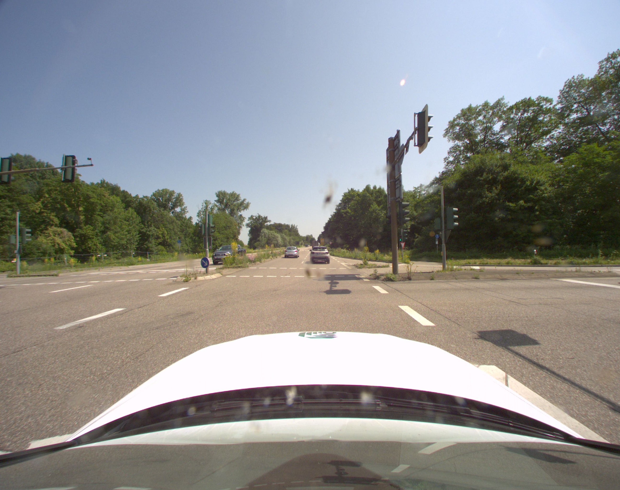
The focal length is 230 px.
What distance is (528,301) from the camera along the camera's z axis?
6.16m

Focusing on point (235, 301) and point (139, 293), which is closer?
point (235, 301)

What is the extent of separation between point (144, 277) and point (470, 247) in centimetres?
2928

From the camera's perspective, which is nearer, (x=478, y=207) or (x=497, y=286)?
(x=497, y=286)

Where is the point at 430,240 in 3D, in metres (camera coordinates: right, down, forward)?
(14.13, -0.36, 28.28)

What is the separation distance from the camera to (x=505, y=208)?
2290 centimetres

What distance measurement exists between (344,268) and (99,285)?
13.3 m

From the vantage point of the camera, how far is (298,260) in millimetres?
24905

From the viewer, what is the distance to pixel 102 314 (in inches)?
215

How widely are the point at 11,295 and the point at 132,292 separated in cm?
509

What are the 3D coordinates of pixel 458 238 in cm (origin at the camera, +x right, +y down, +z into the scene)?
(1702, -62, 2734)

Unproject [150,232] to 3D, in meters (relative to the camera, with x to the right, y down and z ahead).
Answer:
(-51.80, -3.46, 73.51)

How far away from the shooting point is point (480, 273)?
11.0 metres

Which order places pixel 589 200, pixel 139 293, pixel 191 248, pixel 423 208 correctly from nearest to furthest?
pixel 139 293, pixel 589 200, pixel 423 208, pixel 191 248

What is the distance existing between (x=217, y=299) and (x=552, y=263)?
844 inches

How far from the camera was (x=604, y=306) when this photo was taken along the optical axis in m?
5.50

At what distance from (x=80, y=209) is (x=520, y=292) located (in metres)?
75.1

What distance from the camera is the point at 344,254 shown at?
33.6m

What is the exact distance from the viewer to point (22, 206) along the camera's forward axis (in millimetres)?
50607

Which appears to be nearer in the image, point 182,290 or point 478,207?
point 182,290

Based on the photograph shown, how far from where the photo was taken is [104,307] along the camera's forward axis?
6205mm

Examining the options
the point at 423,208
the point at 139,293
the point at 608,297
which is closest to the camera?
the point at 608,297

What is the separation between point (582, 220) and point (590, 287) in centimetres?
1998
